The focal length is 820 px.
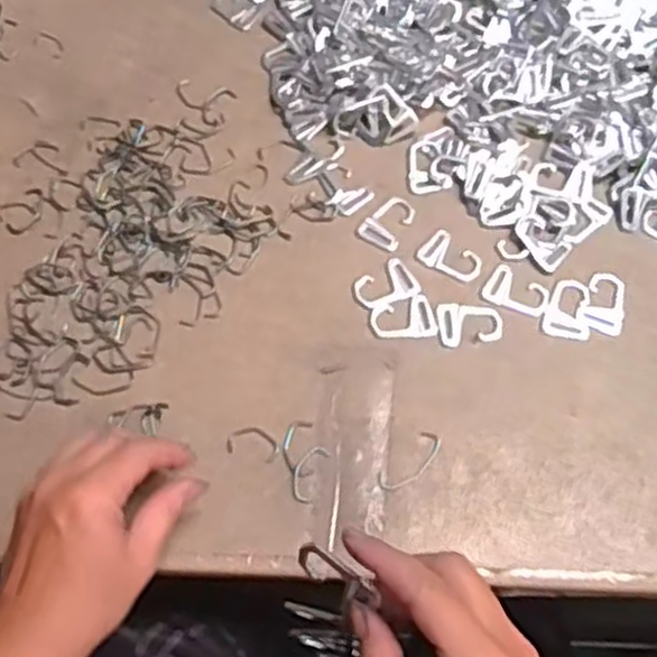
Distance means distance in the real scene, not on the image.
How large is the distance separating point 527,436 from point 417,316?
0.338 ft

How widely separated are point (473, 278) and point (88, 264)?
26.3 cm

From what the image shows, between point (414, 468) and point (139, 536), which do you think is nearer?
point (139, 536)

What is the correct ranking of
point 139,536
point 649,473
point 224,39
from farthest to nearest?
point 224,39 → point 649,473 → point 139,536

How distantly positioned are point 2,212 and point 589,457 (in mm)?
428

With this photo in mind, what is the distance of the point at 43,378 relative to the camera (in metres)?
0.54

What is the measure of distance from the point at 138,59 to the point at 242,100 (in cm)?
9.3

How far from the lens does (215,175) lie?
592 millimetres

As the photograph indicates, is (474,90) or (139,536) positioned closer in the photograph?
(139,536)

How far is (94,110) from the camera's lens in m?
0.61

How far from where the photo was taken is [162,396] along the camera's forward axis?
1.734 feet

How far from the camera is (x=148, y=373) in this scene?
0.54 meters

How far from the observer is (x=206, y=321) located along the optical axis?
549mm

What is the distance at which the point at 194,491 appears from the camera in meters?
0.45

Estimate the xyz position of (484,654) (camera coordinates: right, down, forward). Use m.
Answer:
(0.059, 0.123, 0.324)

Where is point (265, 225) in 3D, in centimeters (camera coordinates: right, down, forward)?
(-4.4, -7.3, 57.4)

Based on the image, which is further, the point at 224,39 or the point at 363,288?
the point at 224,39

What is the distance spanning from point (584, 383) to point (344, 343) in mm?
155

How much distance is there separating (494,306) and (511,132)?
0.453 ft

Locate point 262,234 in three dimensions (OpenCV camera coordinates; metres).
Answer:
(-0.046, -0.066, 0.572)

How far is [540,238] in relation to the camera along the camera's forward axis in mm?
564

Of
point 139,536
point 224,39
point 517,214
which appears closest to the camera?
point 139,536

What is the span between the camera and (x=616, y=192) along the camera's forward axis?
574 millimetres
